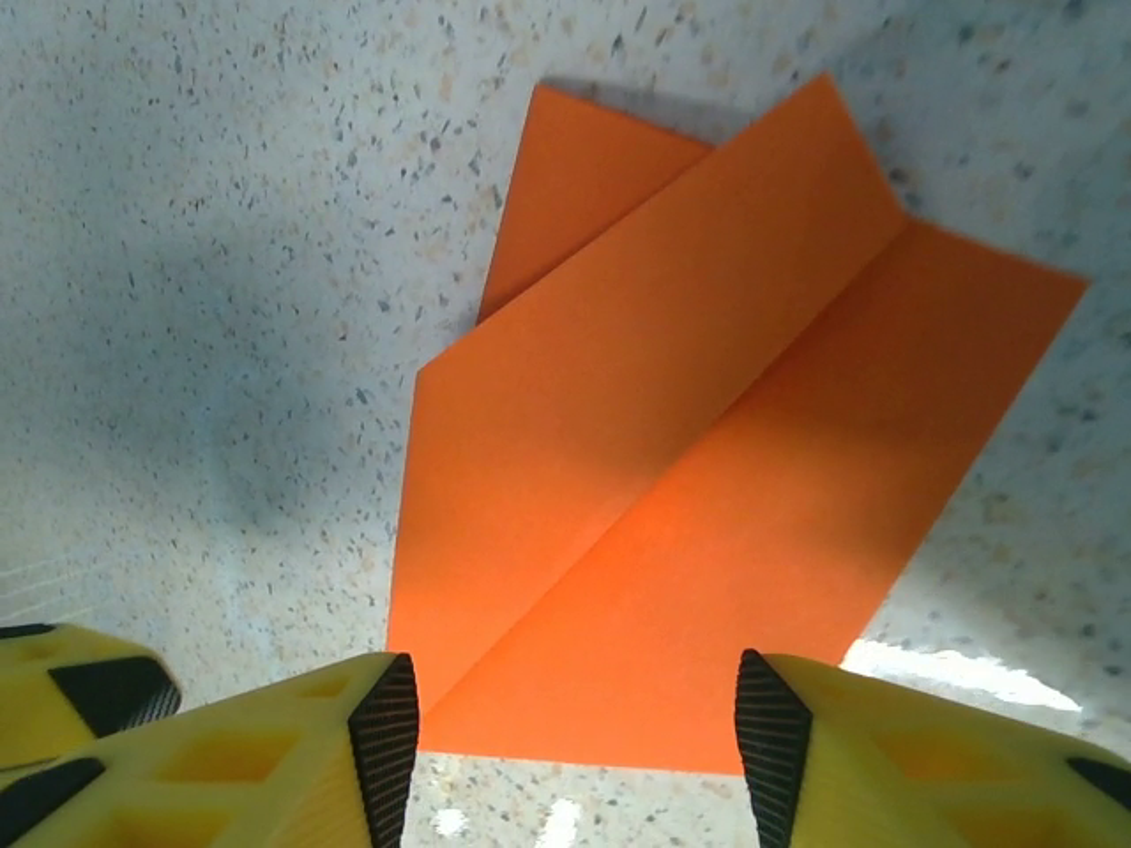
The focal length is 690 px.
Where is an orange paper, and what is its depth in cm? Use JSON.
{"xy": [610, 534], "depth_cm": 13.9}
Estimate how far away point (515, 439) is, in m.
0.13
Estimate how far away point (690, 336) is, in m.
0.11
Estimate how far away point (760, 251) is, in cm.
10.0
